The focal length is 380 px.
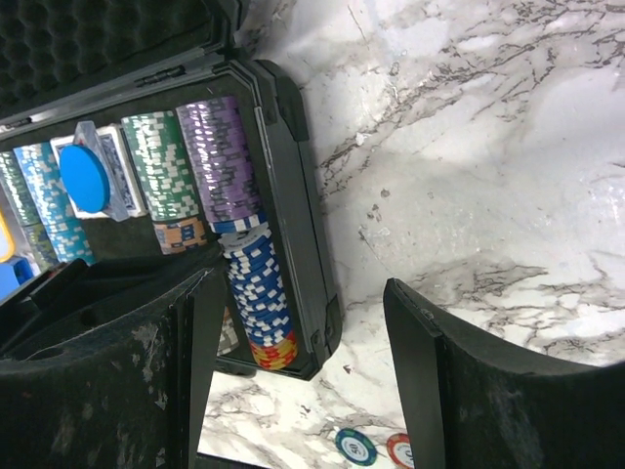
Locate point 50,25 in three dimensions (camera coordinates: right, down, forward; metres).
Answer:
(-0.172, -0.137, 0.245)

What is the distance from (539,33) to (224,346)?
267 millimetres

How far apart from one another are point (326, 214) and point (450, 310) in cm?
10.5

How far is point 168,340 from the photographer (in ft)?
0.315

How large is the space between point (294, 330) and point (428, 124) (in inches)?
6.07

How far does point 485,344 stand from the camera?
80mm

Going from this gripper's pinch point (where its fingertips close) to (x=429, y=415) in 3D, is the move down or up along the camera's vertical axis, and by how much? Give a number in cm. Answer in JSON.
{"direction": "down", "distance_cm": 2.2}

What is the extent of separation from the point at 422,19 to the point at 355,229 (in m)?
0.130

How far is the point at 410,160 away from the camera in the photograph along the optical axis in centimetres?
22.8

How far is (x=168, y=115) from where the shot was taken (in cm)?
23.5

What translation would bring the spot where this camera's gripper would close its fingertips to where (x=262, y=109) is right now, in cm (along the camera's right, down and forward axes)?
(-2.3, -8.8, 5.6)

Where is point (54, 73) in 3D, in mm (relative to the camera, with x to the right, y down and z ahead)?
(-194, -121, 280)

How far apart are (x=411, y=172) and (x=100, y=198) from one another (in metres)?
0.214

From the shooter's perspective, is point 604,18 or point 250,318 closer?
point 604,18

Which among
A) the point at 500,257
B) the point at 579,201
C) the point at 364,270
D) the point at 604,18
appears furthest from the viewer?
the point at 364,270

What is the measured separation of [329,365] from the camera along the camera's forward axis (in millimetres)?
326

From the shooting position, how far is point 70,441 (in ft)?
0.201

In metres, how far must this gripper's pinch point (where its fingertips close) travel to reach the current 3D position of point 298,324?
0.110

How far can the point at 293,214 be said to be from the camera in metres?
0.233

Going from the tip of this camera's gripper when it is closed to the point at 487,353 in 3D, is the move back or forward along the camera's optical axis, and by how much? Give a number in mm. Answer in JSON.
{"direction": "back", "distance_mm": 75}

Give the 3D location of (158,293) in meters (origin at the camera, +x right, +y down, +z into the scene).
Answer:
(-0.083, 0.030, 0.202)

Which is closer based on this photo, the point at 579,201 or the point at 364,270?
the point at 579,201

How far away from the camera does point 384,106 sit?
22.4 centimetres

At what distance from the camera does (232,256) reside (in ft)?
0.772

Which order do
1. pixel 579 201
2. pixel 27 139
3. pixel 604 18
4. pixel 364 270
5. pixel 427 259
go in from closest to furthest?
pixel 604 18, pixel 579 201, pixel 427 259, pixel 364 270, pixel 27 139

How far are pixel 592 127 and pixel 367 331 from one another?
191 mm

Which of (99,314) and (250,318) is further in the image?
(250,318)
